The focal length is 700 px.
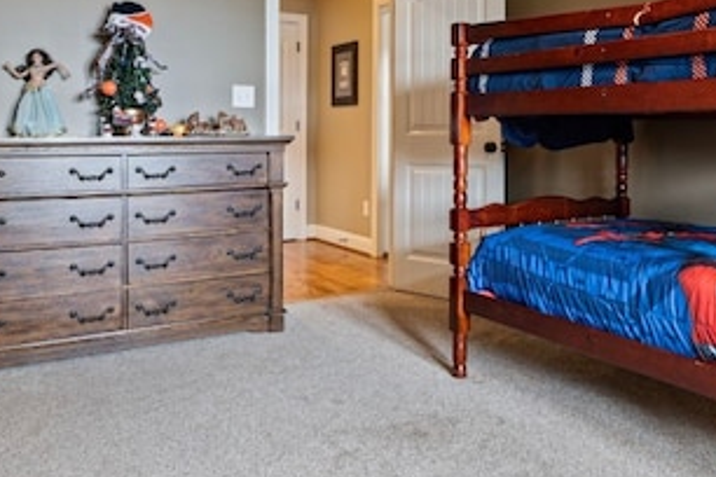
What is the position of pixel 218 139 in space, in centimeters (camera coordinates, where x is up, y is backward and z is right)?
(47, -329, -64)

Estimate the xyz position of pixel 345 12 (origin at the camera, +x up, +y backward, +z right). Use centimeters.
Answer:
(192, -576, -10)

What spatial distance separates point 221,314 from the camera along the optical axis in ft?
11.2

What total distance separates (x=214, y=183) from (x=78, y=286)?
0.71 meters

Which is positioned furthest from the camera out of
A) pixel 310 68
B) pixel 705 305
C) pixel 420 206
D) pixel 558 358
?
pixel 310 68

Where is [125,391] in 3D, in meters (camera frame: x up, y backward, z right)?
(-0.55, -2.81, -0.86)

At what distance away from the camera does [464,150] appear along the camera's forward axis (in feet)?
9.25

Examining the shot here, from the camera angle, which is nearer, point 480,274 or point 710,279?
point 710,279

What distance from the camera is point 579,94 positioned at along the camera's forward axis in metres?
2.23

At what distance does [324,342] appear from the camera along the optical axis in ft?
11.0

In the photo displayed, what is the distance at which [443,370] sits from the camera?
2.94m

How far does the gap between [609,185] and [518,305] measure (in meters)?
1.25

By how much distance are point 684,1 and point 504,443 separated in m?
1.43

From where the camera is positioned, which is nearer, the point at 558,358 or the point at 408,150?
the point at 558,358

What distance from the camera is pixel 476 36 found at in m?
2.66

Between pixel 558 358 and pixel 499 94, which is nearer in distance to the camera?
pixel 499 94

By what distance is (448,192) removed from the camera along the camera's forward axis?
13.5 feet

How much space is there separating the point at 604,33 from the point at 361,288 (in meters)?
2.57

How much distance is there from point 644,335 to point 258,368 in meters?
1.59

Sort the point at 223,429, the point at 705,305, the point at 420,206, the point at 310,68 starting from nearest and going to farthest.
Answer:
the point at 705,305 < the point at 223,429 < the point at 420,206 < the point at 310,68

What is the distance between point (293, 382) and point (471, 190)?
1709 mm

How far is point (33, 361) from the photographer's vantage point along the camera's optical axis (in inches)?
123

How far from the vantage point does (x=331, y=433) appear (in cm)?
238
